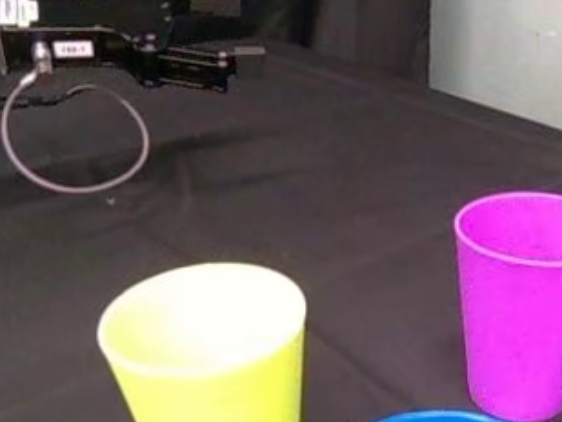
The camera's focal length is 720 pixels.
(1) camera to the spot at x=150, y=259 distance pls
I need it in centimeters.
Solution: 44.5
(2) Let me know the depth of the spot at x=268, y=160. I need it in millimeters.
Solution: 579
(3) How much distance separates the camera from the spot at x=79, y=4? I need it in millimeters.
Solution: 471
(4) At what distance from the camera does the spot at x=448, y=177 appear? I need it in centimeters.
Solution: 52.3
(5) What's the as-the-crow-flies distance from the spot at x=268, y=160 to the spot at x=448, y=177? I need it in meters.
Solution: 0.143
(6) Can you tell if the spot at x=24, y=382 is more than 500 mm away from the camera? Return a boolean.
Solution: false
